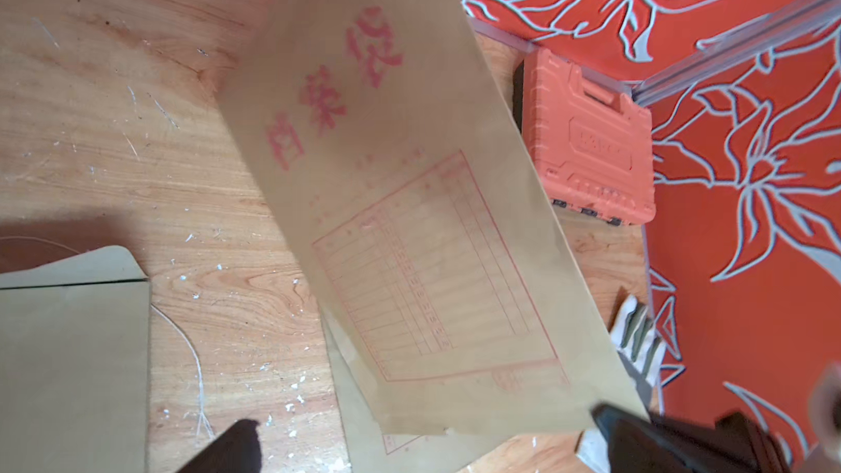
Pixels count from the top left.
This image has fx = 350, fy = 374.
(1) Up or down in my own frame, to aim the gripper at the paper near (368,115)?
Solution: up
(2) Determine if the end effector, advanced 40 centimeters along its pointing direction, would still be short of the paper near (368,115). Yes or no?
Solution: no
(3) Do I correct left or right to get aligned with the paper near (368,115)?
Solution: left
